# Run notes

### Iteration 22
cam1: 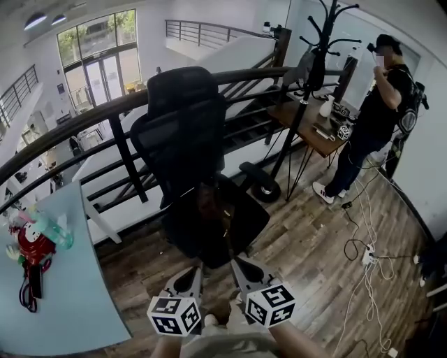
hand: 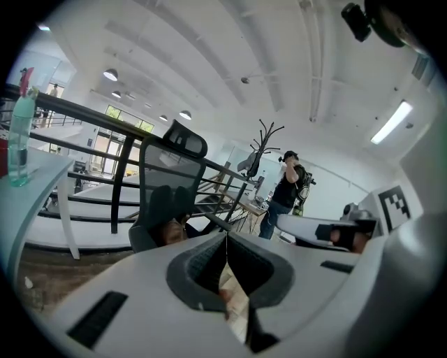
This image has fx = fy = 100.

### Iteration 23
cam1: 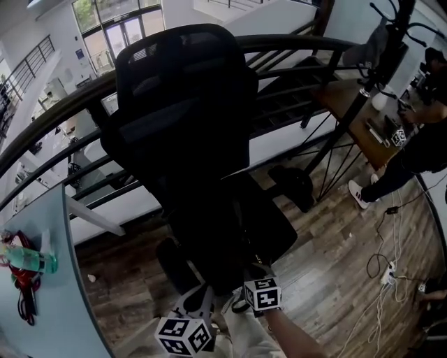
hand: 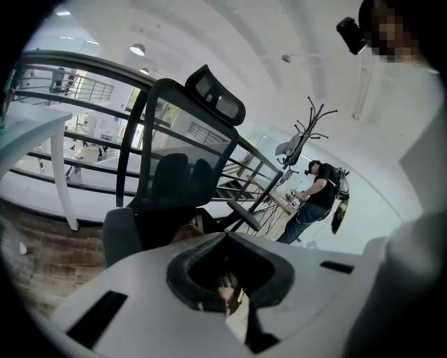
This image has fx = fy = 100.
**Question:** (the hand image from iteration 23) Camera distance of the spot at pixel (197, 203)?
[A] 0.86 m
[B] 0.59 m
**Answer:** B

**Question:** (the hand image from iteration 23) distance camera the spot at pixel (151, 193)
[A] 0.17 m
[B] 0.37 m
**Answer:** B

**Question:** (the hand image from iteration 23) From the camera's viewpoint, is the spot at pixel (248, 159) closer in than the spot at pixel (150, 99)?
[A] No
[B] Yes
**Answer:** A

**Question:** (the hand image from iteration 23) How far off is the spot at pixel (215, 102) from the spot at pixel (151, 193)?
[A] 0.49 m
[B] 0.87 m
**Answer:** A

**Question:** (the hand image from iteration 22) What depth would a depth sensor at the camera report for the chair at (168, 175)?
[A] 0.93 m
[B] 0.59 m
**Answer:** B

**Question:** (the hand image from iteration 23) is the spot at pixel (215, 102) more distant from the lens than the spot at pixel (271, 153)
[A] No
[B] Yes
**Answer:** A

